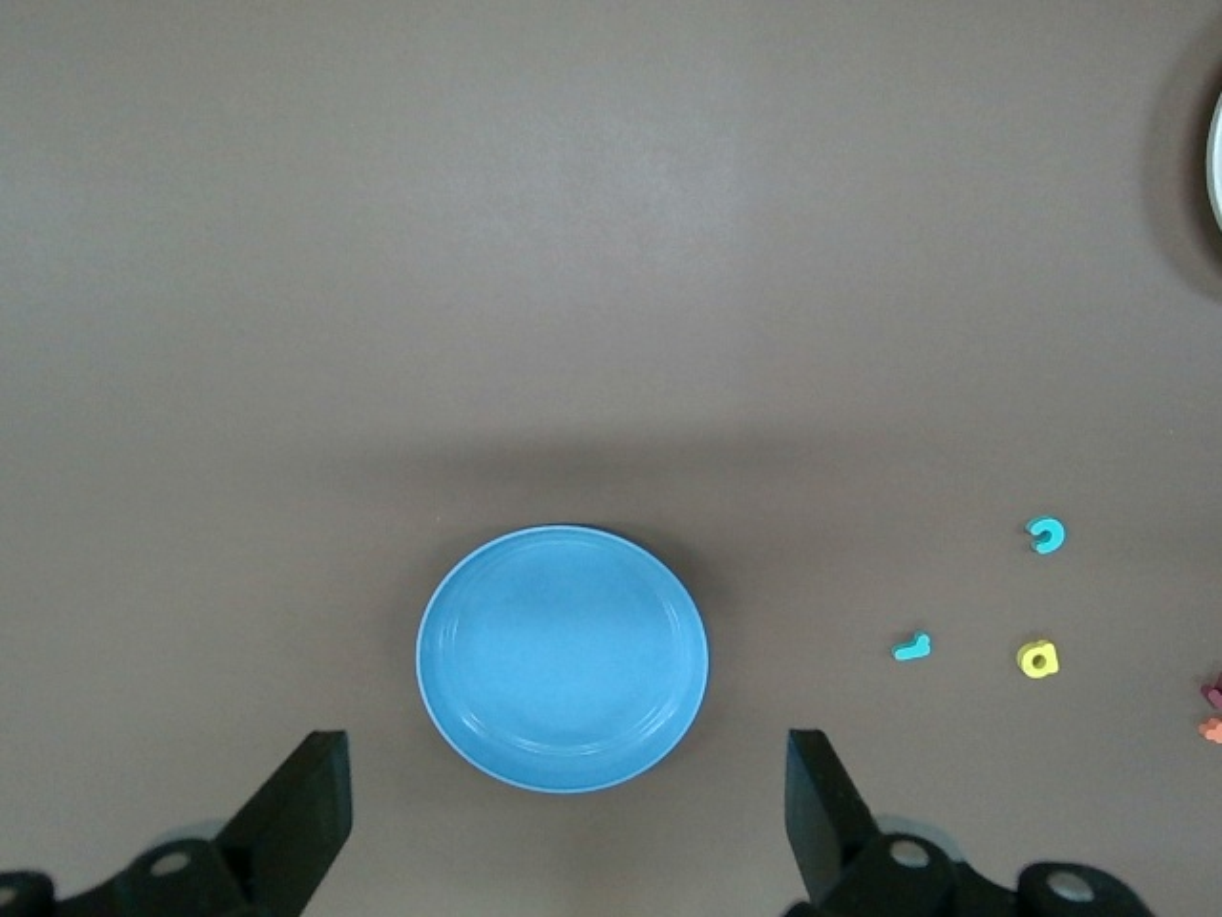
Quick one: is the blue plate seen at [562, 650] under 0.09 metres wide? No
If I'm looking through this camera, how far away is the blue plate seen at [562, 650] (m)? 0.52
